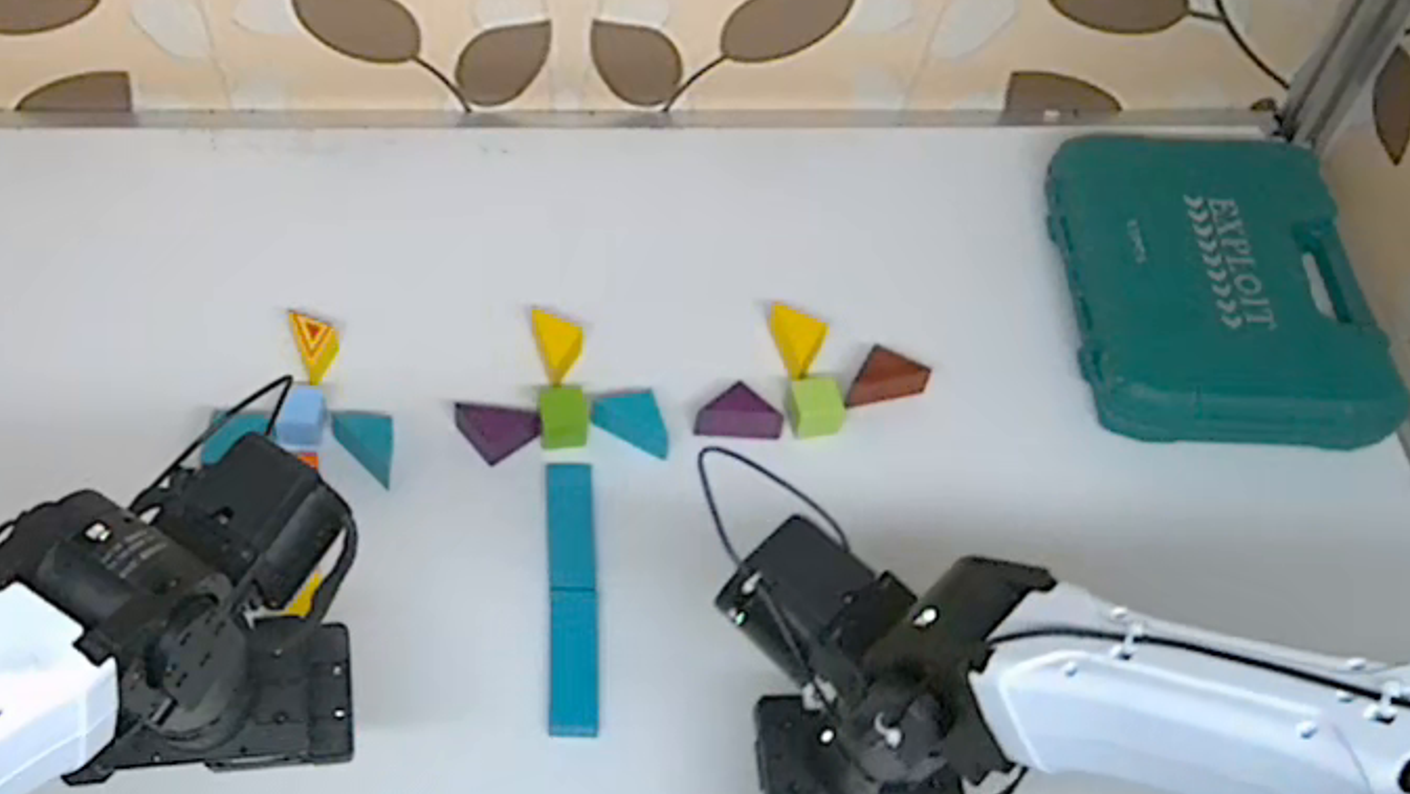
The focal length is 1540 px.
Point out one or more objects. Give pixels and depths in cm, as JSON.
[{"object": "brown wooden block", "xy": [887, 373], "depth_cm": 104.4}, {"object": "purple triangular prism block", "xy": [495, 430], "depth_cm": 103.4}, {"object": "yellow triangle block red pattern", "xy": [317, 342], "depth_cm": 106.4}, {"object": "green plastic tool case", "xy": [1214, 292], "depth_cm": 105.7}]
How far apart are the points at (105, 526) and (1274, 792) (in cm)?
42.1
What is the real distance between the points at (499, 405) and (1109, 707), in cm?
52.7
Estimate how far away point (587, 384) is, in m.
1.072
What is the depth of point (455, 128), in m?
1.254
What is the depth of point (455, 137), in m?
1.232
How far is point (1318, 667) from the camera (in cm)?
52.5
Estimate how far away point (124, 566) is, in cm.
56.6
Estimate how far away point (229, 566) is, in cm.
62.6
